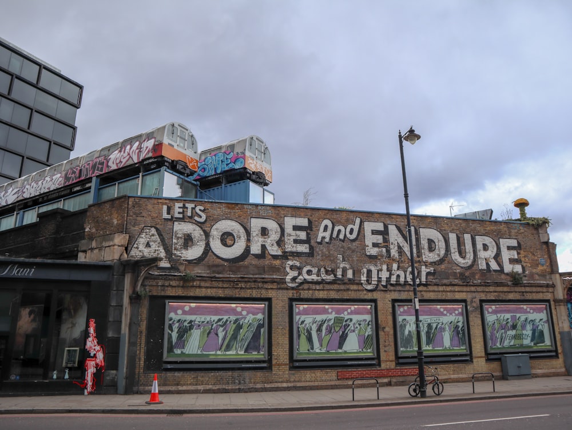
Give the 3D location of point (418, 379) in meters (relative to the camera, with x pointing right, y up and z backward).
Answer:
(5.35, -6.66, -17.36)

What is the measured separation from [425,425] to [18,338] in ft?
45.0

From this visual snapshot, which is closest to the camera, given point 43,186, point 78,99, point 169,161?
point 169,161

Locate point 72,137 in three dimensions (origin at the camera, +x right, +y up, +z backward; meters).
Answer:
(-32.00, 11.65, -64.31)

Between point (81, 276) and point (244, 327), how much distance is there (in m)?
6.45

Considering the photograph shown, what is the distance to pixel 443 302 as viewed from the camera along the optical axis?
19688 millimetres

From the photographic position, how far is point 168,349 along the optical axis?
16094 mm

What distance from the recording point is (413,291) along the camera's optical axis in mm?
15945

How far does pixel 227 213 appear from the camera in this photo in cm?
1806

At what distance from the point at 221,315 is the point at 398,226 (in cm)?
920

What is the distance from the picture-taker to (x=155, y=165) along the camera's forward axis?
896 inches

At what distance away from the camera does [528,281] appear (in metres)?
21.2

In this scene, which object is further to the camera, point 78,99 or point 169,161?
point 78,99

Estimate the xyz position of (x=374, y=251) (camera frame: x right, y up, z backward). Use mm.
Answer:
(4001, -1631, -19438)

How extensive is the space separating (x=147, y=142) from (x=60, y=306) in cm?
1045

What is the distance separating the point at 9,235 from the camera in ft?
71.5

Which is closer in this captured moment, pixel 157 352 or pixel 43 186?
pixel 157 352

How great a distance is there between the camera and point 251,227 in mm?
18156

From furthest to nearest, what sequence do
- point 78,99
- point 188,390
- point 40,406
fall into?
1. point 78,99
2. point 188,390
3. point 40,406

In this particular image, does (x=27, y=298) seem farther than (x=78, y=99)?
No

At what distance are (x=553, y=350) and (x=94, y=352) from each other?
20.5 m

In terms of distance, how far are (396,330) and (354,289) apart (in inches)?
98.4

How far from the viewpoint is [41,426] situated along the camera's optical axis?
9.94 m
